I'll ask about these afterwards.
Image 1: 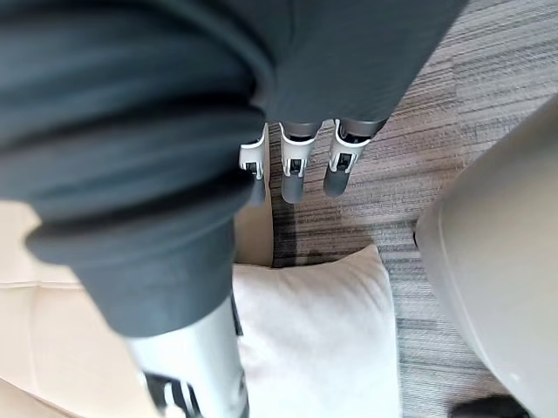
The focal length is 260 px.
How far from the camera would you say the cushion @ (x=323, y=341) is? 13.6 in.
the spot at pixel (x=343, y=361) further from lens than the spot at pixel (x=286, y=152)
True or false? True.
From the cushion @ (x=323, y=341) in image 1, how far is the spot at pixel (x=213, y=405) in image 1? 12.0 in.
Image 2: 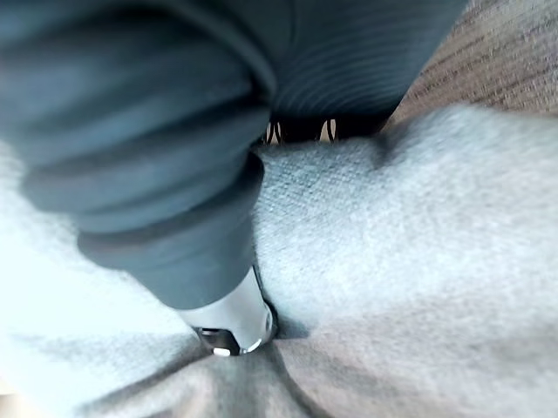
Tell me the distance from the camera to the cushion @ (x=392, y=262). 2.7 in.
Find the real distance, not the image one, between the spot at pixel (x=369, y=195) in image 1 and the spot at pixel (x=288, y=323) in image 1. 13.0 in.
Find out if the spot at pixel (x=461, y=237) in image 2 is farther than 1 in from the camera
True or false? True.
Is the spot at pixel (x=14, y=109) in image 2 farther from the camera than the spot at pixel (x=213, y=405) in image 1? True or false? False.
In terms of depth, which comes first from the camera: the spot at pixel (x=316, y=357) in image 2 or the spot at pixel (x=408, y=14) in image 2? The spot at pixel (x=408, y=14) in image 2.
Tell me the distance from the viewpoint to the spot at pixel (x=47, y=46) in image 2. 1.2 in.
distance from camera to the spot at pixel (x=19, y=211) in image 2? 2.9 in.
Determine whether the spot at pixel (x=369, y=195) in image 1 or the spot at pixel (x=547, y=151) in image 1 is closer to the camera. The spot at pixel (x=547, y=151) in image 1.
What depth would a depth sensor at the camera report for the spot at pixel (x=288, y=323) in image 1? 12.8 in.
